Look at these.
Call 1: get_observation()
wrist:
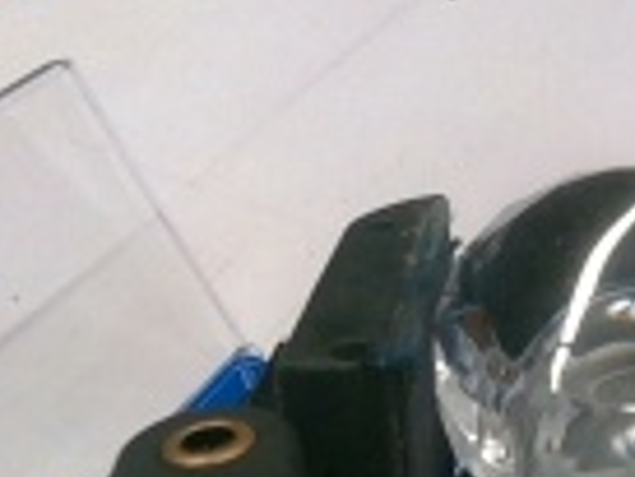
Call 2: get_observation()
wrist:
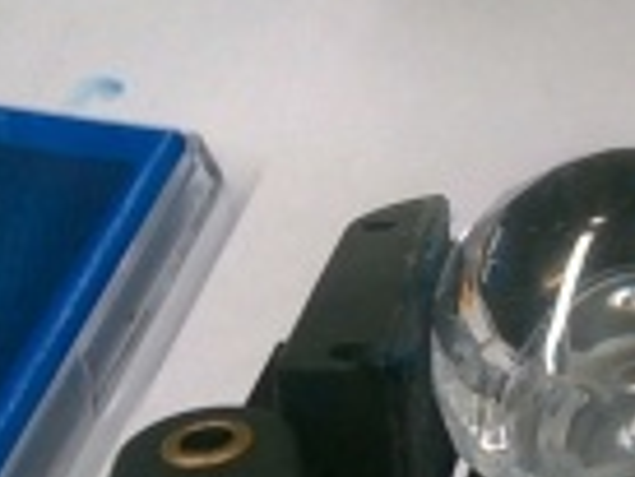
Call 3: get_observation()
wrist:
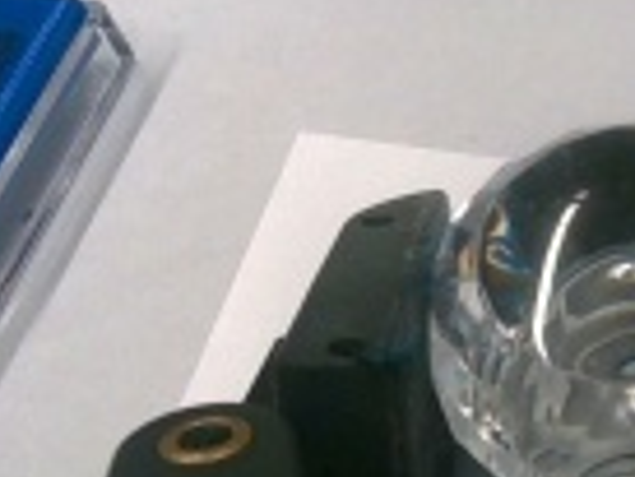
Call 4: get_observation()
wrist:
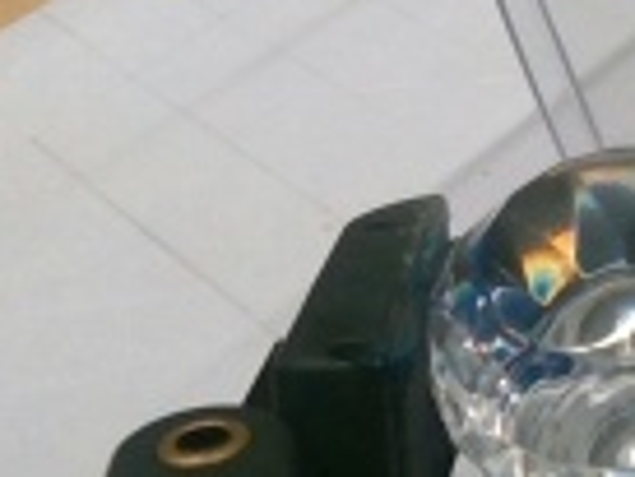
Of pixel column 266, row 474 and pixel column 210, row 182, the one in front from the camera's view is pixel column 266, row 474.
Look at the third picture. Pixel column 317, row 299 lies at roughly 9.2 cm from the camera.
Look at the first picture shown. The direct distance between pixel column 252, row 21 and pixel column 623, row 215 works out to 36.3 cm.
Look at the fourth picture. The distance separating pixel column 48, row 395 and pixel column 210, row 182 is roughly 6.3 cm.
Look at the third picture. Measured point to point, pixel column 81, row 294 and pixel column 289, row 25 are 6.1 cm apart.
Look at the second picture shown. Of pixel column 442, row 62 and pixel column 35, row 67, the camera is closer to pixel column 442, row 62.
